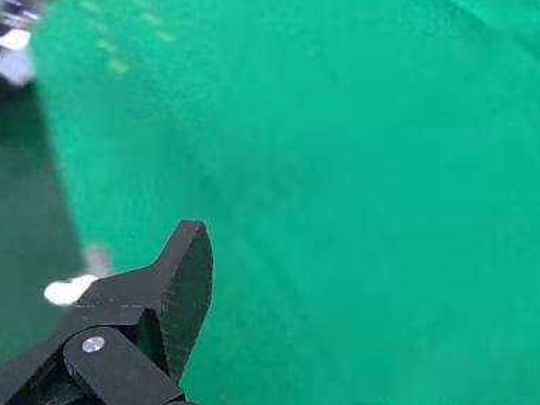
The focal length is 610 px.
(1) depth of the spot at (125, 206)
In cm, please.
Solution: It's about 69.1 centimetres away.
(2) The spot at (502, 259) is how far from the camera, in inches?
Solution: I'd say 17.8 inches.
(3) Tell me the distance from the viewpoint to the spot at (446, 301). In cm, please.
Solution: Estimated at 45.8 centimetres.
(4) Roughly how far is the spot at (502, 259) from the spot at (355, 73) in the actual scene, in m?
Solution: Close to 0.271 metres.
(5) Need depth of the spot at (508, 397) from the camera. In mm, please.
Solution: Estimated at 400 millimetres.
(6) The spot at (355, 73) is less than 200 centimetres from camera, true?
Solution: Yes.
